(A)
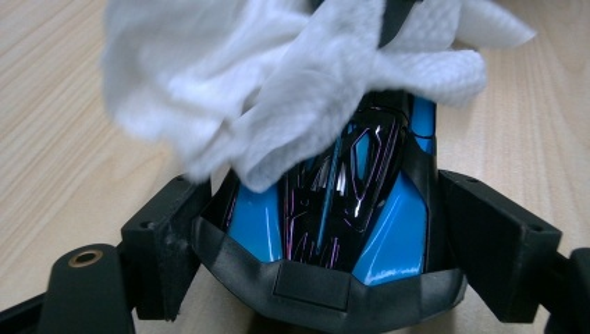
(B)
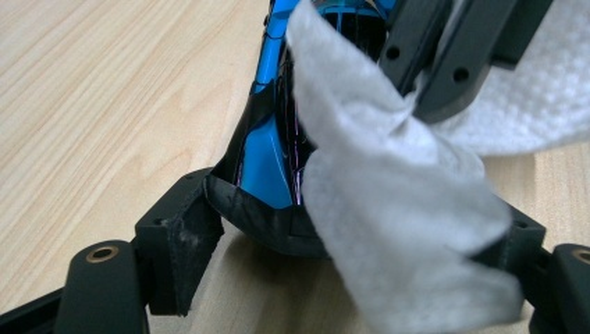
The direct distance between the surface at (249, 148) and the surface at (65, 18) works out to 7.7 inches.
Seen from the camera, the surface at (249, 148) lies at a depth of 3.4 inches.
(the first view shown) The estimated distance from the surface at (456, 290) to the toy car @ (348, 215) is 1.1 inches.
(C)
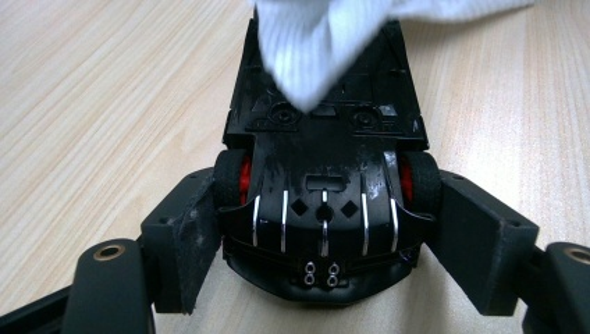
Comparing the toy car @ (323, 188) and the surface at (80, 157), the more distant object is the surface at (80, 157).
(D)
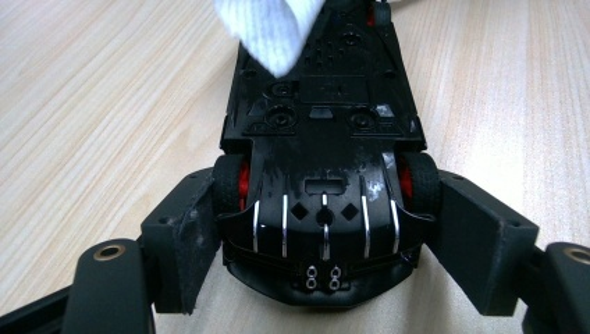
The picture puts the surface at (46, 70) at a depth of 8.5 inches.
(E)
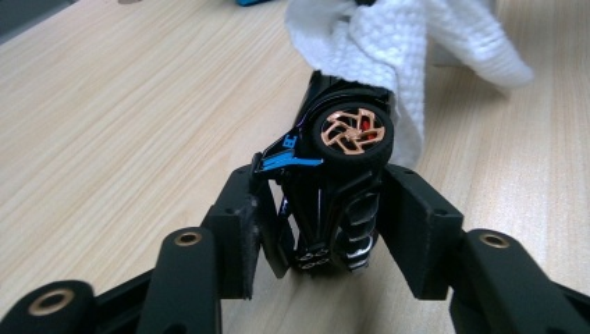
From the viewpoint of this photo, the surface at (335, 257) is 3.5 inches away.
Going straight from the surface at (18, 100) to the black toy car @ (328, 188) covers 11.7 inches.
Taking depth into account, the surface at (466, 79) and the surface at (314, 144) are 5.9 inches apart.
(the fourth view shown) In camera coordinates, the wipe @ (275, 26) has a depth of 4.6 inches.
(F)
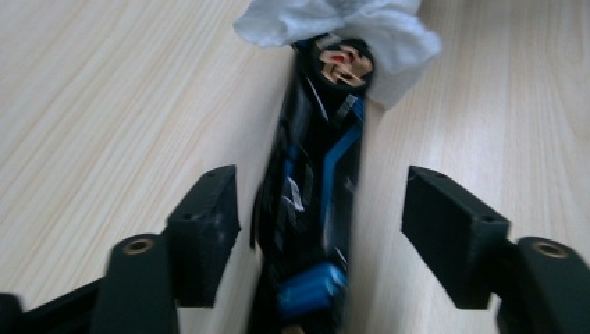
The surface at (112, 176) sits 6.5 inches from the camera.
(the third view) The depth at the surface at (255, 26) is 4.6 inches.
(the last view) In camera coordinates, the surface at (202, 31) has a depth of 8.1 inches.
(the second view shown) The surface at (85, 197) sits 5.0 inches from the camera.
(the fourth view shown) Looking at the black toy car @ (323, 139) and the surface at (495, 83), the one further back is the surface at (495, 83).
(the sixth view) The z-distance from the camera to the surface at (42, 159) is 6.9 inches.
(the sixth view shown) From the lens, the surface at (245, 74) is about 7.4 inches away.
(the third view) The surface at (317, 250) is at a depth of 3.0 inches.
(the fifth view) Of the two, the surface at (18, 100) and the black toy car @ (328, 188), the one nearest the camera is the black toy car @ (328, 188).
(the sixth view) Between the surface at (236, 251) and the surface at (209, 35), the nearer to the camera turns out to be the surface at (236, 251).
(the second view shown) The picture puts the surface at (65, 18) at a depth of 7.6 inches.
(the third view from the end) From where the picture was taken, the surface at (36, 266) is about 5.3 inches away.
